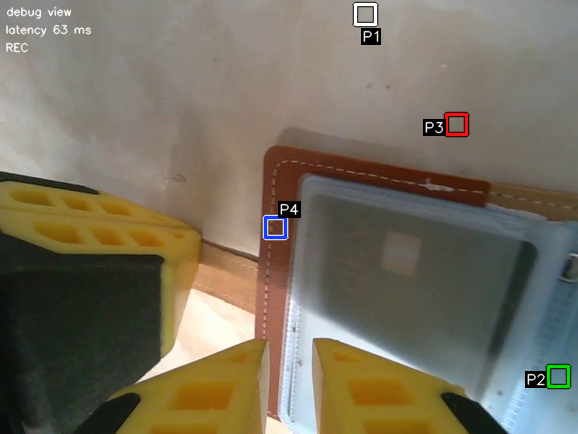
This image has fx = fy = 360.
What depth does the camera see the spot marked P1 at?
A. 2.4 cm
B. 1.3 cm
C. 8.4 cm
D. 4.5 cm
C.
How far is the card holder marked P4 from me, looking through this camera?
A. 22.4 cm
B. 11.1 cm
B.
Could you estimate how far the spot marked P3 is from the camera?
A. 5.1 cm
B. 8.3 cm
B.
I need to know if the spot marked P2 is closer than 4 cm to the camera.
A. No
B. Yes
A.
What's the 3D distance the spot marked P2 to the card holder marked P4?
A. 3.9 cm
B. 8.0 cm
B.
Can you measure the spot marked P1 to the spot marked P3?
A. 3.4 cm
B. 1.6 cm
A.
